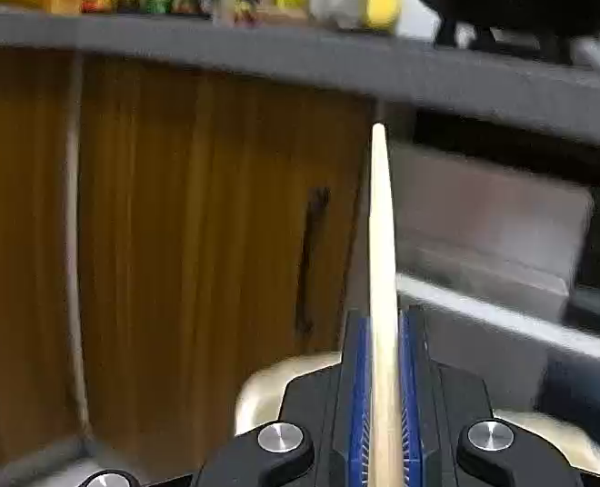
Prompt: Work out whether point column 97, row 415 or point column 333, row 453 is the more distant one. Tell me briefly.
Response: Point column 97, row 415 is further.

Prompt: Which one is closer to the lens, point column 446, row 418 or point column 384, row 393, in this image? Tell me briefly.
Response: Going with point column 446, row 418.

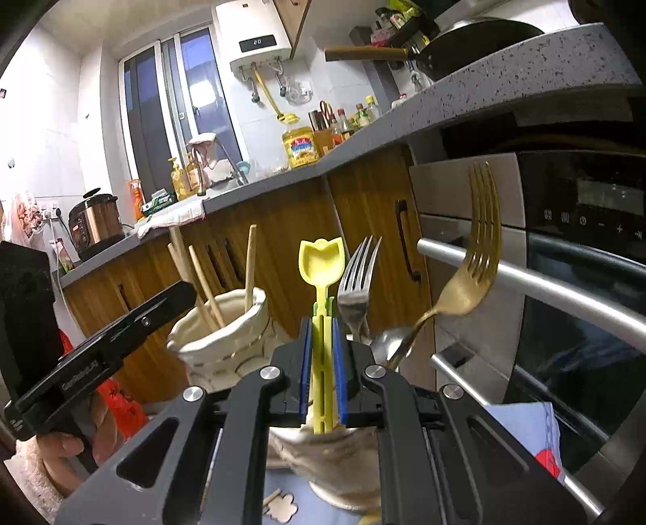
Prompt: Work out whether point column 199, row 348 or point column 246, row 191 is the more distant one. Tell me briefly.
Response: Point column 246, row 191 is further.

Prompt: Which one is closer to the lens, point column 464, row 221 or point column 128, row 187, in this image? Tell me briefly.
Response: Going with point column 464, row 221.

